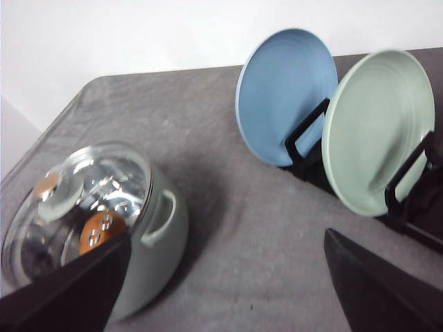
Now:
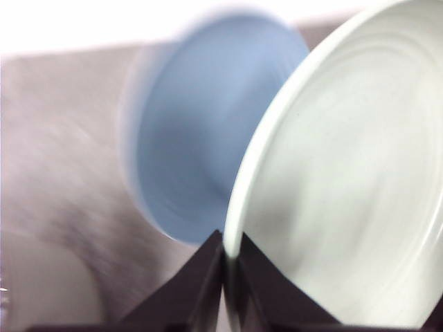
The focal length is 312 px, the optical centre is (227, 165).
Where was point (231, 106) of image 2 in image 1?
[284, 82]
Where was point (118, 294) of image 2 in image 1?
[195, 209]
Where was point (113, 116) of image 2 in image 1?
[188, 111]
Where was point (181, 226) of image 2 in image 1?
[252, 144]
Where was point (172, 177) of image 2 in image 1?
[250, 113]
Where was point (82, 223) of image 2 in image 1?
[167, 172]
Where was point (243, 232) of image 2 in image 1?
moved
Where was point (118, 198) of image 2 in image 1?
[193, 157]
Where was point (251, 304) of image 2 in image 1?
on the gripper
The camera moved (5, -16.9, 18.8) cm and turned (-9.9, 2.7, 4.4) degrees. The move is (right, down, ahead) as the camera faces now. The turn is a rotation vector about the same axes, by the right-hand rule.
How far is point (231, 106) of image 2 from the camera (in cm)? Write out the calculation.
Same point in image 1: (284, 82)
Lens distortion: small
Corrected for the turn = (284, 82) rotated by (9.9, -2.7, -4.4) degrees = (263, 18)
Disparity in y = 18 - 106 = -88 px
Pixels from centre = 18 - 165 = -147 px
Depth = (focal length * move down - pixels from centre * move ahead) / disparity = (312 * (-16.9) - (-147) * 18.8) / (-88) = (-5272.8 - (-2763.6)) / (-88) = -2509.2 / (-88) = 28.5 cm
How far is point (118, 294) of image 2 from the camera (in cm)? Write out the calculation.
Same point in image 1: (195, 209)
Lens distortion: small
Corrected for the turn = (195, 209) rotated by (9.9, -2.7, -4.4) degrees = (182, 158)
Disparity in y = 158 - 294 = -136 px
Pixels from centre = 158 - 165 = -7 px
Depth = (focal length * move down - pixels from centre * move ahead) / disparity = (312 * (-16.9) - (-7) * 18.8) / (-136) = (-5272.8 - (-131.6)) / (-136) = -5141.2 / (-136) = 37.8 cm
